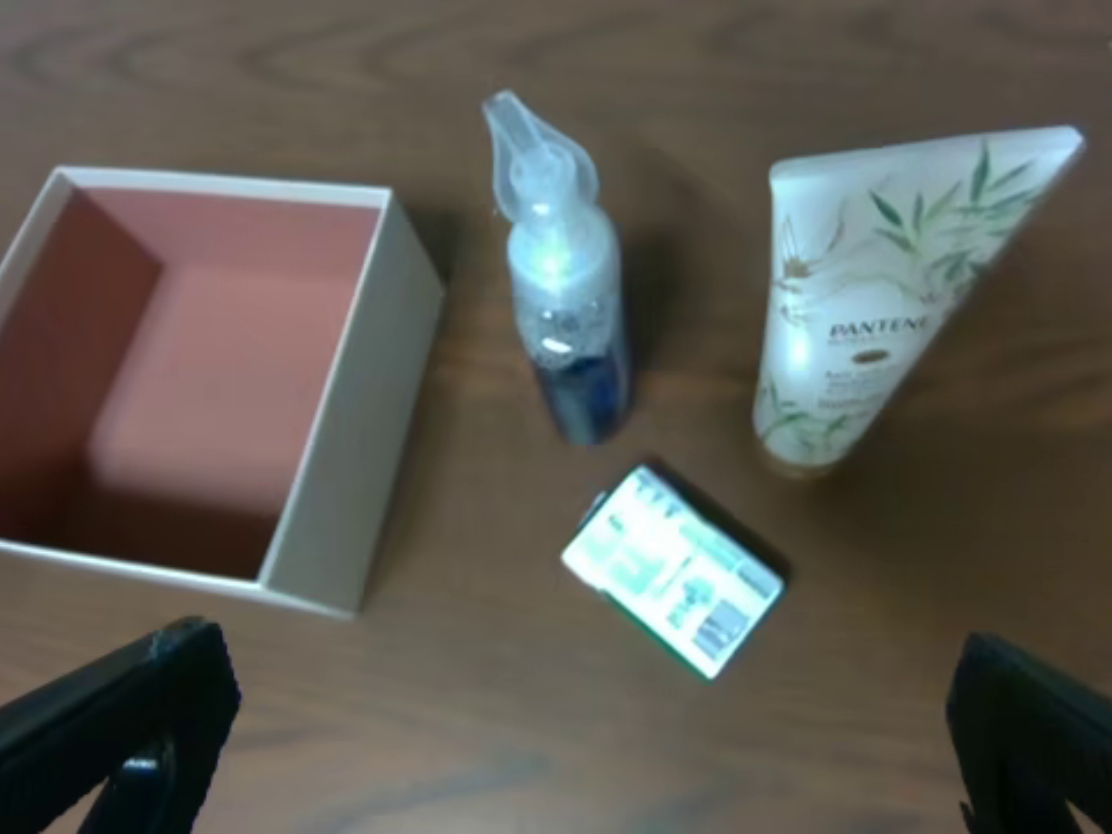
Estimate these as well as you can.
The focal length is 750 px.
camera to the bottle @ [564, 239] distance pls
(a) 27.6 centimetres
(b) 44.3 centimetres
a
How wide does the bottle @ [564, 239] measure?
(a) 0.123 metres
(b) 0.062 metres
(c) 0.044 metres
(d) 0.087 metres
c
